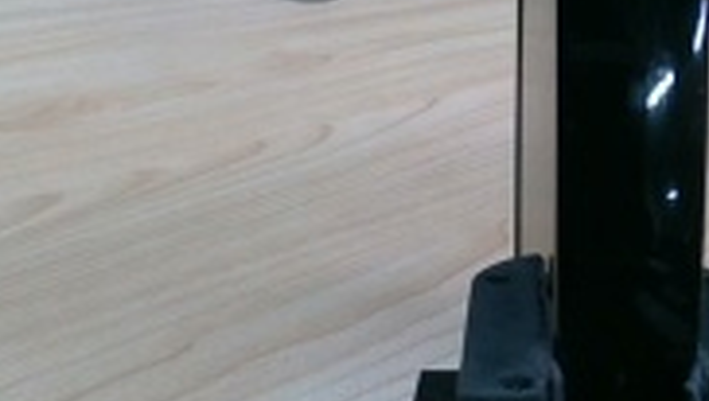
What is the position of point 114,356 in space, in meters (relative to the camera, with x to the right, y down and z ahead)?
(-0.067, 0.045, 0.256)

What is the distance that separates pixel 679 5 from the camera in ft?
0.24

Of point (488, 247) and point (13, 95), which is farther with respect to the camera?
point (13, 95)

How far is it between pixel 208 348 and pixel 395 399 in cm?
5.8

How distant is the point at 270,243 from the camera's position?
310mm

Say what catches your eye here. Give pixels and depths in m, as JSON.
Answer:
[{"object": "glossy black plate", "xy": [621, 204], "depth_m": 0.076}]

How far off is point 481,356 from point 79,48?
1.243 ft

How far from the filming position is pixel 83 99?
0.38 meters

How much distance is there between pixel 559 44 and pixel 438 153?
30.1 centimetres

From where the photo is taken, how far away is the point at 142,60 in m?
0.42

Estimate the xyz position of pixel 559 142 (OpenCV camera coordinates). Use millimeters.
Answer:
(19, -5, 77)

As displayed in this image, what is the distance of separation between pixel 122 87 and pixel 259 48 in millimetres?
78

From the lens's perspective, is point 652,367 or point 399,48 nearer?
point 652,367

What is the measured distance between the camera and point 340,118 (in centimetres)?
39.6

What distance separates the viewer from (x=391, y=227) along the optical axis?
32.5 centimetres

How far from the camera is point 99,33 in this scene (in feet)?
1.45

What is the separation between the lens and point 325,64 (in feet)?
1.45

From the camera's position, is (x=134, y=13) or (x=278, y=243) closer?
(x=278, y=243)
